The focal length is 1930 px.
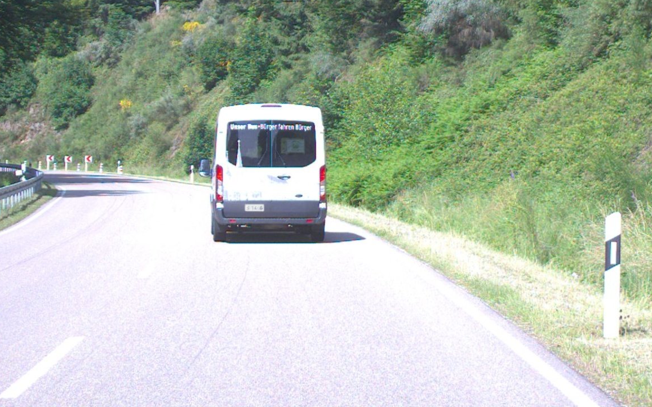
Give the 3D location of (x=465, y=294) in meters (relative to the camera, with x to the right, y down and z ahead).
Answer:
(1.53, 0.99, 21.12)

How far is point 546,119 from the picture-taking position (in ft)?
163

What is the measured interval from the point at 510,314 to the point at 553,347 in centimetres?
308

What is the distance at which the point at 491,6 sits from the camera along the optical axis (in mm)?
76872

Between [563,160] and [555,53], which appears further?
[555,53]

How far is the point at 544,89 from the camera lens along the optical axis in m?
57.1

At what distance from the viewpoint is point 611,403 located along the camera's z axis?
476 inches

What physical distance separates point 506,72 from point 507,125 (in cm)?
968

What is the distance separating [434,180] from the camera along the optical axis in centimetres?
5719

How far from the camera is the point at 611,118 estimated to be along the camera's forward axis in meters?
43.8

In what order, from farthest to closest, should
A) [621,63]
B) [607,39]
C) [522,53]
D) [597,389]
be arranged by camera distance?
[522,53]
[607,39]
[621,63]
[597,389]

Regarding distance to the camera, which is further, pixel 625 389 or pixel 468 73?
pixel 468 73

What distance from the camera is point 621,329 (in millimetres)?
16245

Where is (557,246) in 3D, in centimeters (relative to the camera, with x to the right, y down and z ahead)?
(366, 68, 3056)

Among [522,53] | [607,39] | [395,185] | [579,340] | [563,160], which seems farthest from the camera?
[522,53]

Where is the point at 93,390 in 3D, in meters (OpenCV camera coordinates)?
(-1.52, 1.21, 12.59)

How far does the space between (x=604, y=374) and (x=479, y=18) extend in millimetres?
63932

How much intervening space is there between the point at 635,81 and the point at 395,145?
73.9ft

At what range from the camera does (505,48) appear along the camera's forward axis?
69527 millimetres

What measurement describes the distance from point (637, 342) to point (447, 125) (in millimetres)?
48053

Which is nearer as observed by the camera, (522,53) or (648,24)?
(648,24)

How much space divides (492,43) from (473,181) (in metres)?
29.7

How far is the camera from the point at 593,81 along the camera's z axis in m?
49.5
